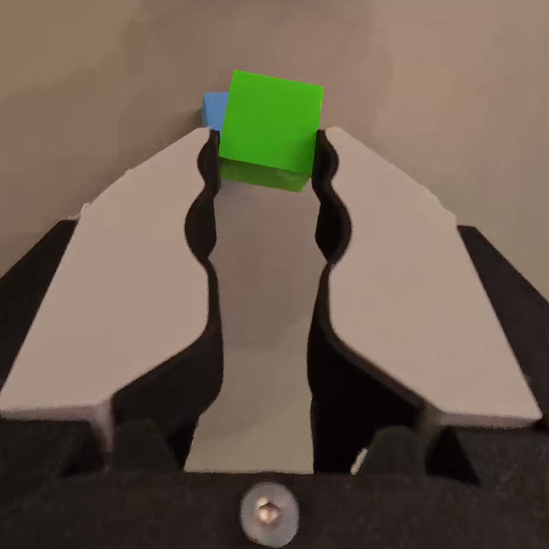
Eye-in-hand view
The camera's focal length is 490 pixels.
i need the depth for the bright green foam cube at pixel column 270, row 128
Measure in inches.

4.9

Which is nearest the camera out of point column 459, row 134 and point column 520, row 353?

point column 520, row 353

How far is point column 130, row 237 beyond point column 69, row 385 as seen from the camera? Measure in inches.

0.8

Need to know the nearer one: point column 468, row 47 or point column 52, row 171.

point column 52, row 171

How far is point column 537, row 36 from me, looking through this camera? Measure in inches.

8.5

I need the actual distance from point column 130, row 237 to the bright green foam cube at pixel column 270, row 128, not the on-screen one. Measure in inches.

2.1

